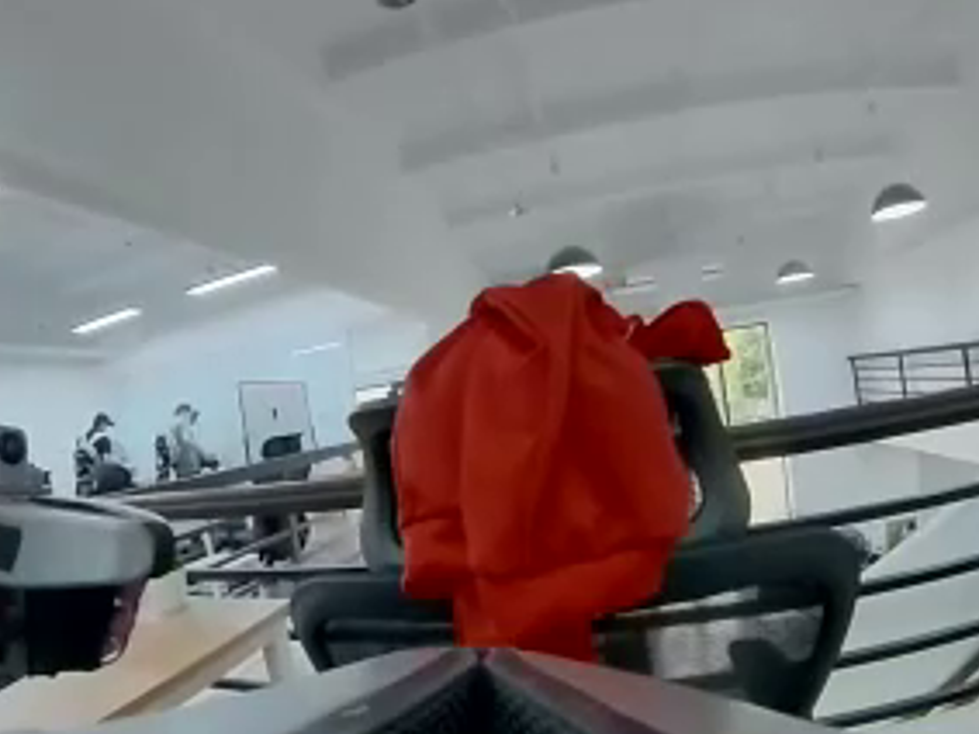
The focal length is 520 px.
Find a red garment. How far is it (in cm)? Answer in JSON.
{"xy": [544, 493], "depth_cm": 25.8}
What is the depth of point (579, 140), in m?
4.396
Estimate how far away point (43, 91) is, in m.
1.460
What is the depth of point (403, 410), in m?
0.328
